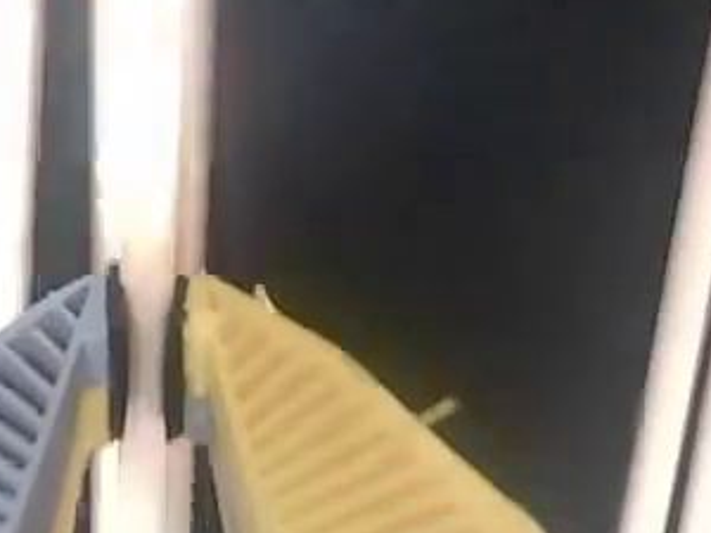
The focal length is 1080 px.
Question: Determine whether the spot at pixel (x=671, y=363) is positioned farther from the camera than the spot at pixel (x=451, y=79). Answer yes or no.
Answer: yes

Question: What depth does the camera see the spot at pixel (x=569, y=53) at, in mm? Digits only.
Answer: 127

Question: is the spot at pixel (x=581, y=76) further away than 220 millimeters from cam
Answer yes or no.
Answer: no

Question: i need the depth for the spot at pixel (x=505, y=95)
In mm, please. Digits only.
Answer: 128

Question: what is distance of the spot at pixel (x=221, y=264) to the camera
In mm, please. Digits only.
Answer: 128

Question: If you measured straight from the spot at pixel (x=548, y=219) to the spot at pixel (x=569, y=53) with a ruler, what would you get, in mm? Digits only.
Answer: 21

Question: If you stretched a string from the spot at pixel (x=221, y=264) straight to the spot at pixel (x=505, y=95), how long would it be, in mm? Digits only.
Answer: 39

Question: What distance separates the spot at pixel (x=671, y=363) from the spot at pixel (x=451, y=79), in mm? Digits only.
Answer: 52

